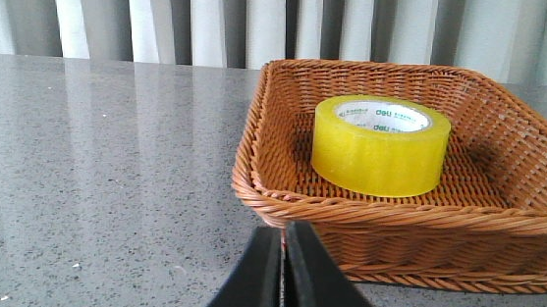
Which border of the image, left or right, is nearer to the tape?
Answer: Right
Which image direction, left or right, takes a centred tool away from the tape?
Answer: Left
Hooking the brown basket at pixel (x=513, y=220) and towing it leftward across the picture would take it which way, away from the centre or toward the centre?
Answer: Toward the centre
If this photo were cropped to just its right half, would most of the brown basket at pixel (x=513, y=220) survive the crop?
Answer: Yes
